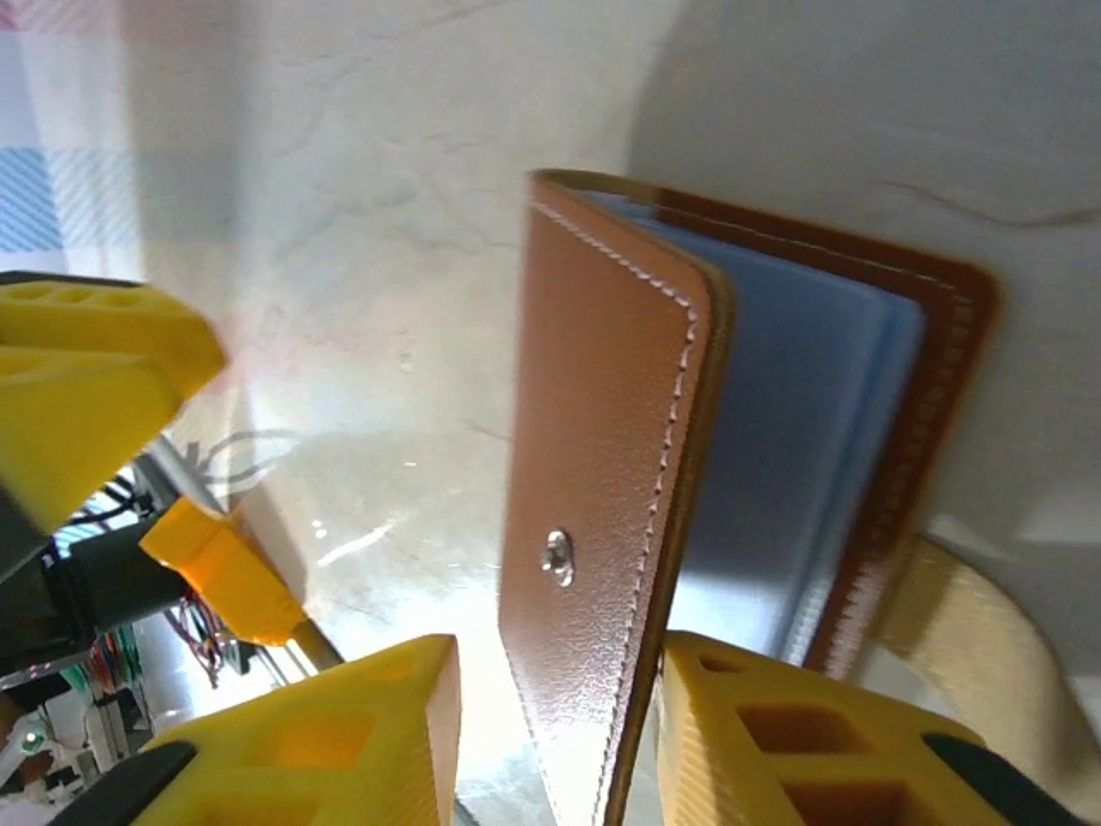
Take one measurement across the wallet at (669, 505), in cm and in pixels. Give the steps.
True size ~ 7.3 cm
Endpoints: (510, 493), (913, 524)
Size in the image = sqrt((913 - 510)**2 + (524 - 493)**2) = 404 px
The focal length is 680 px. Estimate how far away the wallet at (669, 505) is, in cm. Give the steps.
Distance = focal length * true size / size in the image = 680 * 7.3 / 404 = 12.3 cm
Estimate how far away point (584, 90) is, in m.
0.130
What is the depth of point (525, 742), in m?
0.206
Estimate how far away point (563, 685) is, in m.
0.117
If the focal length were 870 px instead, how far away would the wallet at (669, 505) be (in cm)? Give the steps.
Distance = focal length * true size / size in the image = 870 * 7.3 / 404 = 15.7 cm
